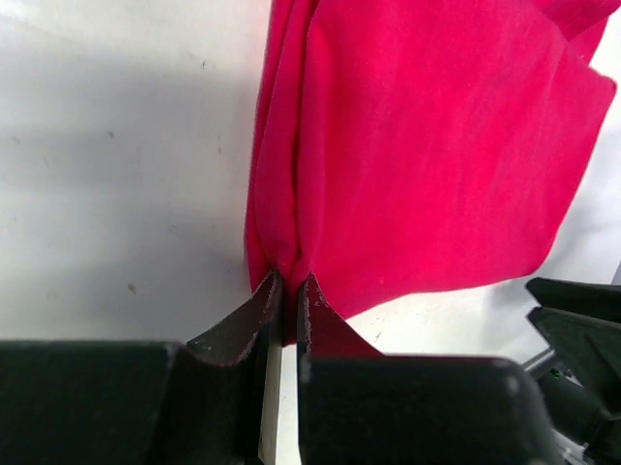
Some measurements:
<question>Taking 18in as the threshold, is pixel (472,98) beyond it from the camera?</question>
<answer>Nope.</answer>
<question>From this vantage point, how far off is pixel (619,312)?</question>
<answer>Approx. 11in.</answer>
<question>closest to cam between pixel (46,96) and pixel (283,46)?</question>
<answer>Pixel (46,96).</answer>
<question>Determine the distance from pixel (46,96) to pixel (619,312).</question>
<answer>Approx. 15in.</answer>
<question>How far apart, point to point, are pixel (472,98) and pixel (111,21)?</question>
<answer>Approx. 7in.</answer>
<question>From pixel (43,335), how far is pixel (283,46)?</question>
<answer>Approx. 5in.</answer>
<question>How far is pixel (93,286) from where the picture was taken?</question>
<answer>Approx. 5in.</answer>
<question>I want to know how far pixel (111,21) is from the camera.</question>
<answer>Approx. 4in.</answer>
